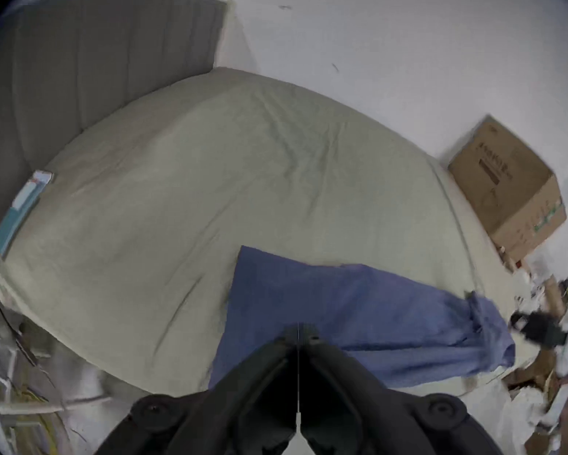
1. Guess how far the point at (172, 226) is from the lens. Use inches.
9.0 inches or so.
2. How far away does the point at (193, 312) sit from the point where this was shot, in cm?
I'd say 17.7 centimetres.
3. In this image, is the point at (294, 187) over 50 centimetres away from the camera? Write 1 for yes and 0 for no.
0
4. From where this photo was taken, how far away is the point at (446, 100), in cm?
I'd estimate 77.7 centimetres.
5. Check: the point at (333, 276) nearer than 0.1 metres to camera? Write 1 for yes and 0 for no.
0
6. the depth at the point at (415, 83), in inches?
Somewhere near 30.2 inches.
